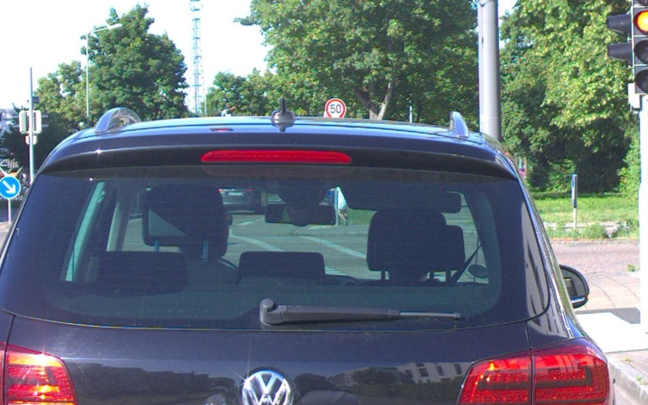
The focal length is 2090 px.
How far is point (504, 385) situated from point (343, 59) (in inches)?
2511

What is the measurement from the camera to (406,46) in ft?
225

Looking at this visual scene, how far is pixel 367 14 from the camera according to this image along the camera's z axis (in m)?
67.3

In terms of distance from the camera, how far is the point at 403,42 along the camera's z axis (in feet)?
225

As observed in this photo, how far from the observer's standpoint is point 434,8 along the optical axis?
67.0 meters

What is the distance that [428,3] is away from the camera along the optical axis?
67120 mm

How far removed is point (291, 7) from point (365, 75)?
3768mm

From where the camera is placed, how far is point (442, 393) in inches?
184

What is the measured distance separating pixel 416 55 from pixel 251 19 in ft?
19.9

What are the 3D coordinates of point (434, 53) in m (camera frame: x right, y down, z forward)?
(3.58, -4.82, 67.73)

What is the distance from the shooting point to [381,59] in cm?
6702

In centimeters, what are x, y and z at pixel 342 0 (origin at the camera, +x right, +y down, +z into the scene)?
(60, -642, 6667)

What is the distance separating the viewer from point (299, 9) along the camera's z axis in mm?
66797

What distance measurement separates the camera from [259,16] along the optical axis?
6993 centimetres

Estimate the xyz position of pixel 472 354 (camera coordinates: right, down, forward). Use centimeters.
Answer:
(33, 34, 470)
